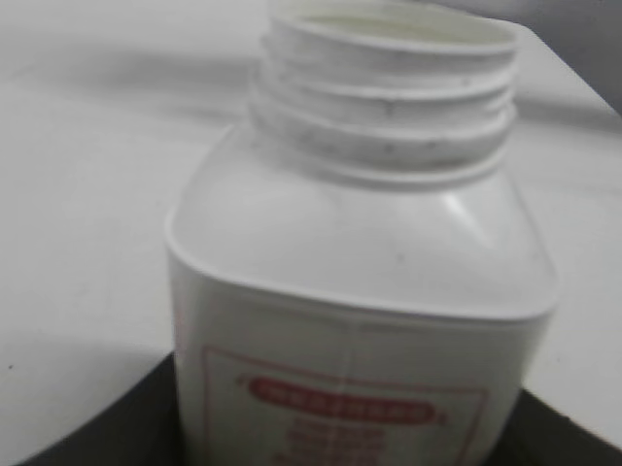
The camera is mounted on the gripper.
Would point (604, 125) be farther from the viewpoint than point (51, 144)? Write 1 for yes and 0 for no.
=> 1
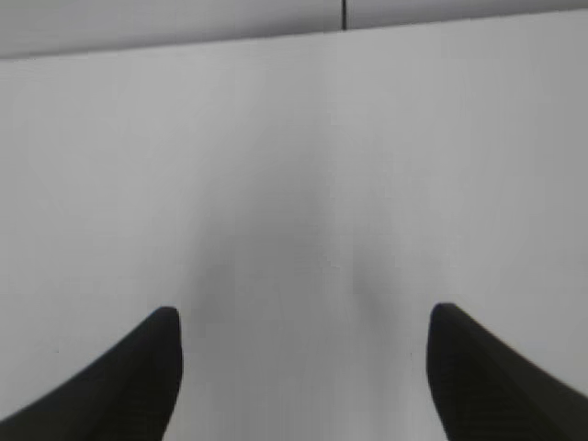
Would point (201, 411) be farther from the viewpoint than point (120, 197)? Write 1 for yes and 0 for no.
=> 0
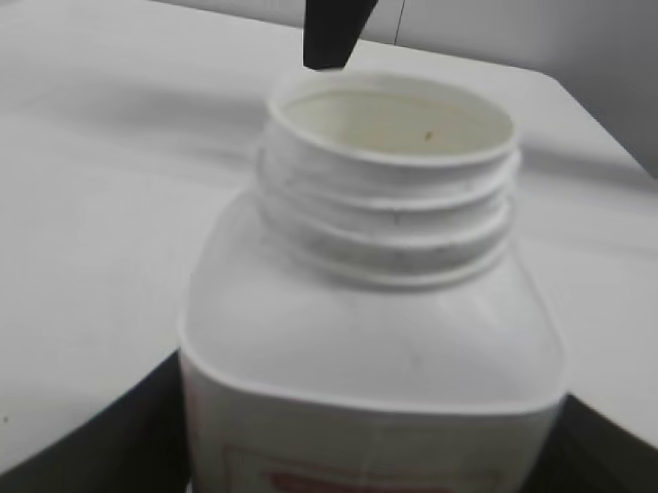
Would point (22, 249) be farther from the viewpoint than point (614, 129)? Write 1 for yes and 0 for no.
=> 0
